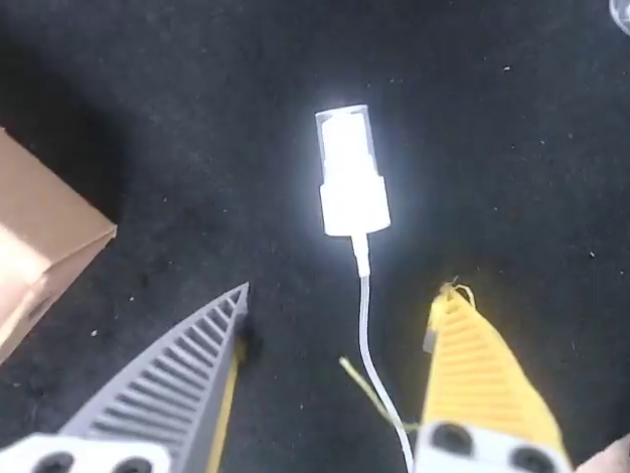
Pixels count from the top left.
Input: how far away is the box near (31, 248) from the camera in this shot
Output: ~11.9 centimetres
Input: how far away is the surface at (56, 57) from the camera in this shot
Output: ~15.8 centimetres
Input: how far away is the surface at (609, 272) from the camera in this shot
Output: ~18.1 centimetres
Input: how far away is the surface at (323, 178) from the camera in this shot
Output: ~17.0 centimetres
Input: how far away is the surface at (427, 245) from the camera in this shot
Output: ~17.7 centimetres
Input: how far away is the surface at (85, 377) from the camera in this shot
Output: ~18.4 centimetres
